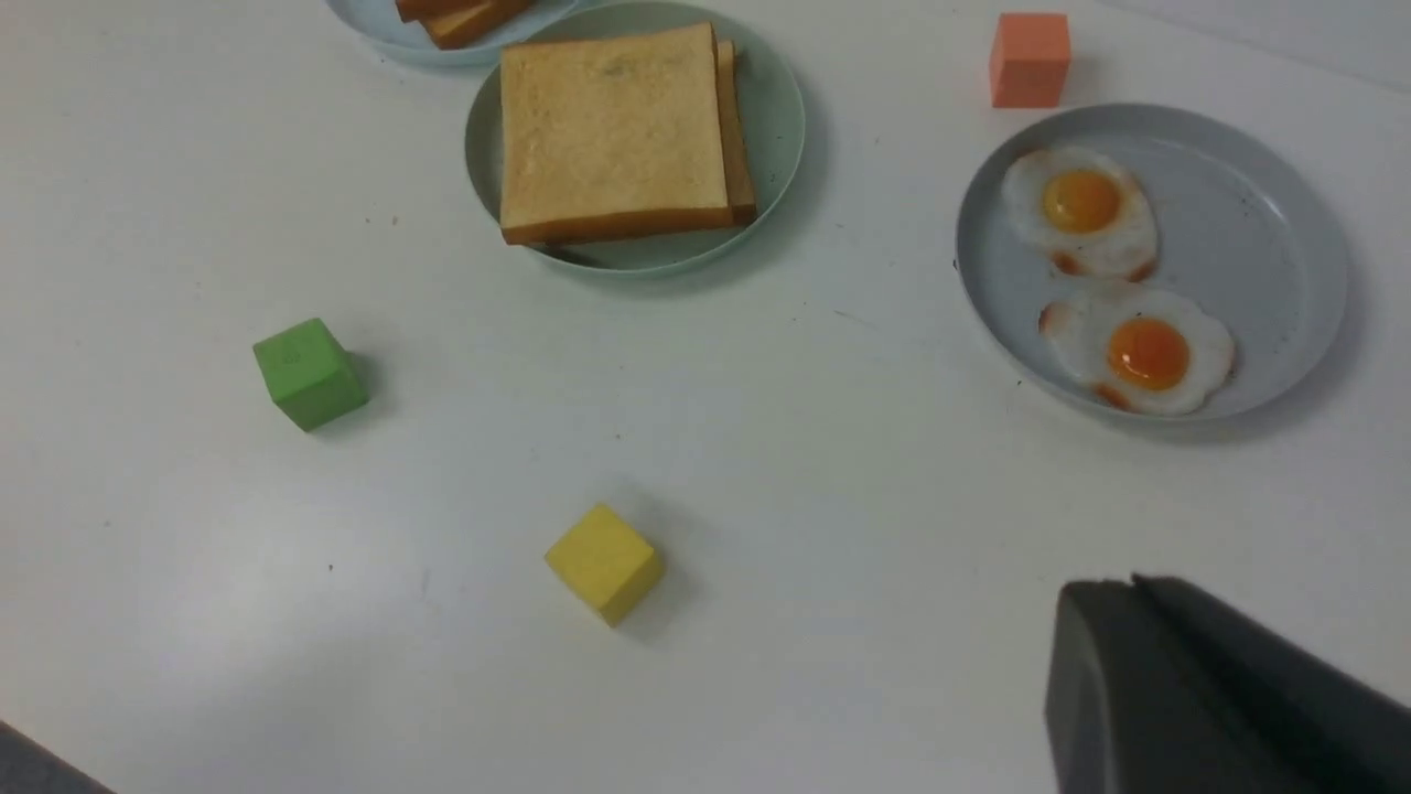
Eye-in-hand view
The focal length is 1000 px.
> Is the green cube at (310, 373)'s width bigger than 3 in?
no
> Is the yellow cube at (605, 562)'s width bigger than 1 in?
yes
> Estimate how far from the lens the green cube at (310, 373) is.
18.8 in
